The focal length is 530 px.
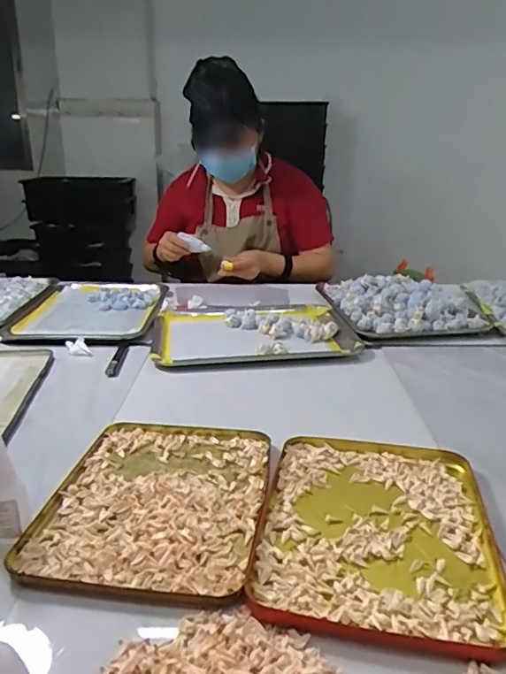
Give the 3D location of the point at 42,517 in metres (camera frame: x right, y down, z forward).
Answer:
(-0.197, 0.170, 0.493)

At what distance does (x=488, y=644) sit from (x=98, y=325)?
83.7 cm

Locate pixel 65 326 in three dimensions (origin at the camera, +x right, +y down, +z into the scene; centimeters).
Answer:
(-35.3, -1.9, 99.3)

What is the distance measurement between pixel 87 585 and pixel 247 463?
21.0 centimetres

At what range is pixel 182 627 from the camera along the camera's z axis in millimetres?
381

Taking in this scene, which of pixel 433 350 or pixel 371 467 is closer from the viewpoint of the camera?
pixel 371 467

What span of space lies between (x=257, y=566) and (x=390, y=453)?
227 millimetres

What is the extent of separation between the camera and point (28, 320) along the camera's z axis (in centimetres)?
100.6

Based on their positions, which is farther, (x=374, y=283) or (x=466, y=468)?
(x=374, y=283)

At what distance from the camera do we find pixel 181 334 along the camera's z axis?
3.100 ft

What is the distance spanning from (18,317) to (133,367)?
329mm

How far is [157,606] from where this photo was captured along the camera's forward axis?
399mm

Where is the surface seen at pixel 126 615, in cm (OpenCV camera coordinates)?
(-9.5, 20.8, 39.3)

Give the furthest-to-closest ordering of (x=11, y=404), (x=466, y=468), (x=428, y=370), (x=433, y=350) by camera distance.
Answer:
1. (x=433, y=350)
2. (x=428, y=370)
3. (x=11, y=404)
4. (x=466, y=468)

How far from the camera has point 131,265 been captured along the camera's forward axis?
255.6 cm

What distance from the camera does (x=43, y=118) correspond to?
2414mm

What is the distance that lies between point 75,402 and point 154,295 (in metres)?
0.454

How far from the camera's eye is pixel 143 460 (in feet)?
1.946

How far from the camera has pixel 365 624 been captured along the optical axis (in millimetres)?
384

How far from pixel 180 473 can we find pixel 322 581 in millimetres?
194

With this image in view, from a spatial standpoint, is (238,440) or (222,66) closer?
(238,440)

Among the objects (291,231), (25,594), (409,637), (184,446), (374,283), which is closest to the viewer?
(409,637)

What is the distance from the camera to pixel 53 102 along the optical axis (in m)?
2.371
